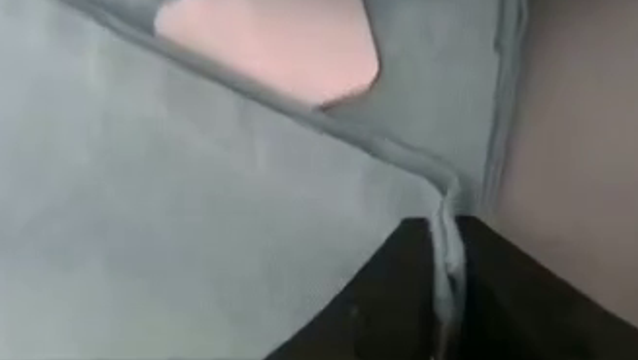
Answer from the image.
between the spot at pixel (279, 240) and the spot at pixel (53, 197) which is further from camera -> spot at pixel (53, 197)
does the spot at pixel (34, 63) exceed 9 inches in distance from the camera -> Nope.
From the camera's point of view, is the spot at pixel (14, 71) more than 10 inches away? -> Nope.
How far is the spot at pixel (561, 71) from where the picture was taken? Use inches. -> 4.4
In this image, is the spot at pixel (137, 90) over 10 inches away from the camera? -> Nope.
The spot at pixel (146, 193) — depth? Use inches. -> 5.7
